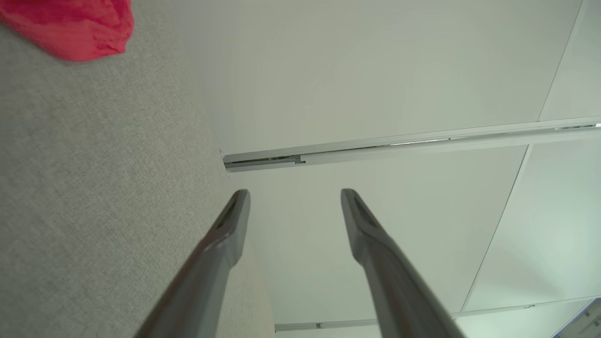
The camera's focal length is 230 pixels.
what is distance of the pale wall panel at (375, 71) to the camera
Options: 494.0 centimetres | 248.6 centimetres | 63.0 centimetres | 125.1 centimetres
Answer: 63.0 centimetres
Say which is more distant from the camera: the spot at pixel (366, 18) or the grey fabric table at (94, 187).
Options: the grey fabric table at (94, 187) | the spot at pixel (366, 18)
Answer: the spot at pixel (366, 18)
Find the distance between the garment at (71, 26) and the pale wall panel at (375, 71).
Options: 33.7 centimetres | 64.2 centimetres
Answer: 64.2 centimetres
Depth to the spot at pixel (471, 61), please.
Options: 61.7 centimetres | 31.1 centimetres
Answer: 61.7 centimetres
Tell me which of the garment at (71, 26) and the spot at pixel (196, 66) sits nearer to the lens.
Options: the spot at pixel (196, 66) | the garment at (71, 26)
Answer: the garment at (71, 26)
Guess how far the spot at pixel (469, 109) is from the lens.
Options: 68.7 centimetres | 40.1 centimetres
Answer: 68.7 centimetres
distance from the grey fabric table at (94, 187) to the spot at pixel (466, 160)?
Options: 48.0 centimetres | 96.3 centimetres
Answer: 96.3 centimetres
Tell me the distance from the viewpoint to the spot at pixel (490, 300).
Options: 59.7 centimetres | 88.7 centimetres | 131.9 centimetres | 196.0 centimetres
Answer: 131.9 centimetres
